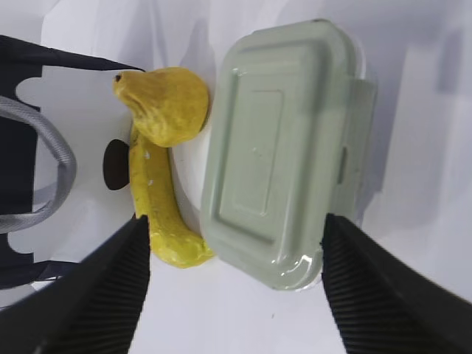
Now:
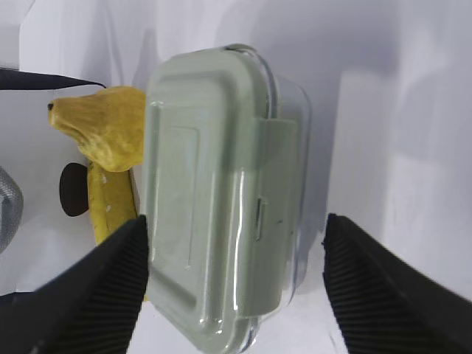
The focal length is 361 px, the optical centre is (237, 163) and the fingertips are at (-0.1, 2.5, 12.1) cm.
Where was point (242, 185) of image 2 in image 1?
[330, 134]
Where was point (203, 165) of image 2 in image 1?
[288, 121]
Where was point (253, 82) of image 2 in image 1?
[346, 46]
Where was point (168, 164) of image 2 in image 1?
[246, 124]
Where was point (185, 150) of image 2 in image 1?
[267, 110]
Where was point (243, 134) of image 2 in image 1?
[334, 91]
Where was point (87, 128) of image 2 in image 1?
[148, 101]
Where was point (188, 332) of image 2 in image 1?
[260, 273]
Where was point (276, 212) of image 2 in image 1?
[354, 162]
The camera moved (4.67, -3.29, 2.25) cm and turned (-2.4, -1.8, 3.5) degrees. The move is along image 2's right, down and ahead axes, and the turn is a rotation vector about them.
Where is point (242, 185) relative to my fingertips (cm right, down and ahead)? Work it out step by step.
Same point in image 1: (330, 134)
Lens distortion: small
Without the rotation = (330, 134) rotated by (2.4, 1.8, -3.5) degrees = (340, 112)
Disparity in x = 340 − 242 = 98 px
Pixels from centre = 340 − 237 = 103 px
Depth = (focal length × move right − pixels from centre × move ahead) / disparity = (361 × 4.67 − 103 × 2.25) / 98 = (1685.87 − 231.75) / 98 = 1454.12 / 98 = 14.8 cm
Right of the camera = (x − centre x) × depth / focal length = (242 − 237) × 14.8 / 361 = 0.2 cm
Down from the camera = (y − centre y) × depth / focal length = (185 − 163) × 14.8 / 361 = 0.9 cm
From the fingertips = (right, down, depth) − fingertips = (0.2, 0.9, 14.8) − (-0.1, 2.5, 12.1) = (0.3, -1.6, 2.7) cm
Would the fingertips close on that exact spot? no
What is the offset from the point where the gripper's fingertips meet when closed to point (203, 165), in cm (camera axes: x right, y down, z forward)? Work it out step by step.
Same point in image 1: (288, 121)
Lens distortion: small
Without the rotation = (288, 121) rotated by (2.4, 1.8, -3.5) degrees = (297, 102)
Disparity in x = 297 − 203 = 94 px
Pixels from centre = 297 − 237 = 60 px
Depth = (focal length × move right − pixels from centre × move ahead) / disparity = (361 × 4.67 − 60 × 2.25) / 94 = (1685.87 − 135) / 94 = 1550.87 / 94 = 16.5 cm
Right of the camera = (x − centre x) × depth / focal length = (203 − 237) × 16.5 / 361 = -1.6 cm
Down from the camera = (y − centre y) × depth / focal length = (165 − 163) × 16.5 / 361 = 0.1 cm
From the fingertips = (right, down, depth) − fingertips = (-1.6, 0.1, 16.5) − (-0.1, 2.5, 12.1) = (-1.5, -2.4, 4.4) cm
Would the fingertips close on that exact spot? no
